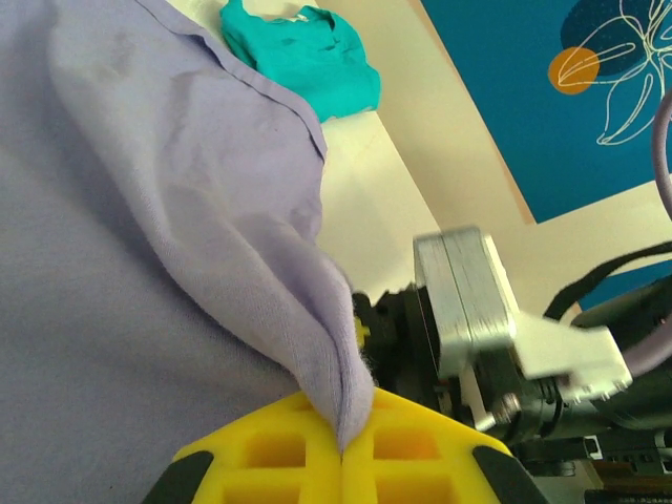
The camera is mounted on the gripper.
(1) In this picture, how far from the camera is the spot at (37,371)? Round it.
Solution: Approximately 21 cm.
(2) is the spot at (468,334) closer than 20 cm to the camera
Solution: Yes.
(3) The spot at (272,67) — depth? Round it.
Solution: Approximately 44 cm.
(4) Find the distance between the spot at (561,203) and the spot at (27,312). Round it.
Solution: Approximately 67 cm.
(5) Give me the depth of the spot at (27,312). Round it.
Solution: Approximately 22 cm.
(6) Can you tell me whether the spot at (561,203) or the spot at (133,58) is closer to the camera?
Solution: The spot at (133,58).
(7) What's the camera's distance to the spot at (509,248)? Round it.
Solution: Approximately 70 cm.
